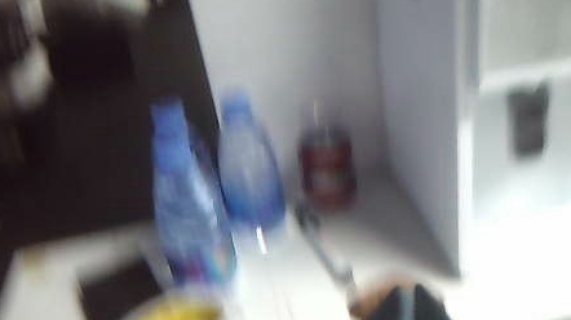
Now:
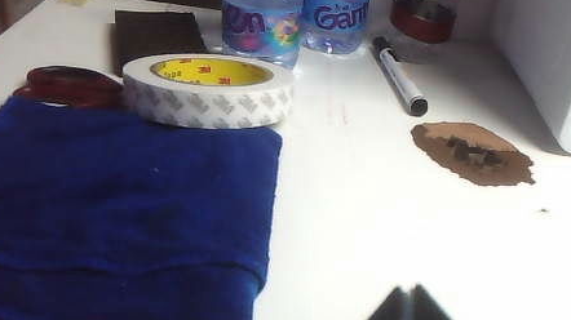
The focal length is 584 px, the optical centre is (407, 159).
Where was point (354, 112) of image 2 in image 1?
[298, 300]
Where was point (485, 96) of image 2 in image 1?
[397, 238]
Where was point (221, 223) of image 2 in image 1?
out of view
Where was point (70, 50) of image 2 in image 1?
out of view
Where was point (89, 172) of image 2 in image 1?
out of view
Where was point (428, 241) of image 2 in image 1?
out of view
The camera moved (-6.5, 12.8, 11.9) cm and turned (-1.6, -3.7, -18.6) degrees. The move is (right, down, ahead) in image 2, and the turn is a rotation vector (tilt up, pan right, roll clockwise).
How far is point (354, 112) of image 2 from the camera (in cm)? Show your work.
Same point in image 1: (298, 300)
Lens distortion: small
With the camera's turn undone = (298, 300) rotated by (1.6, 3.7, 18.6) degrees = (301, 246)
Parallax in y = 246 - 112 = 134 px
Pixels from centre = 246 - 159 = 87 px
Depth = (focal length * move down - pixels from centre * move ahead) / parallax = (584 * 12.8 - 87 * 11.9) / 134 = (7475.2 - 1035.3) / 134 = 6439.9 / 134 = 48.1 cm
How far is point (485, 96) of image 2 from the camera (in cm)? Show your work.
Same point in image 1: (397, 238)
Lens distortion: small
With the camera's turn undone = (397, 238) rotated by (1.6, 3.7, 18.6) degrees = (412, 220)
Parallax in y = 220 - 96 = 124 px
Pixels from centre = 220 - 159 = 61 px
Depth = (focal length * move down - pixels from centre * move ahead) / parallax = (584 * 12.8 - 61 * 11.9) / 124 = (7475.2 - 725.9) / 124 = 6749.3 / 124 = 54.4 cm
